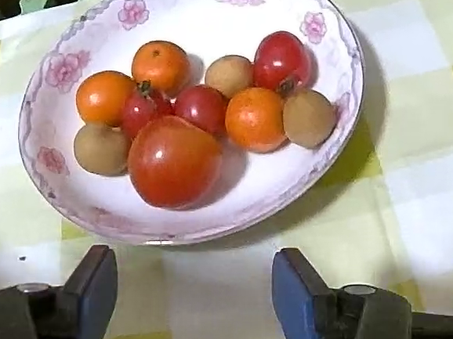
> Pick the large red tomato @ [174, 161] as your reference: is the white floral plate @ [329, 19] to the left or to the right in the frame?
right
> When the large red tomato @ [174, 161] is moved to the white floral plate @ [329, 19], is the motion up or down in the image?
up
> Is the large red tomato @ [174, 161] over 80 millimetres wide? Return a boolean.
false
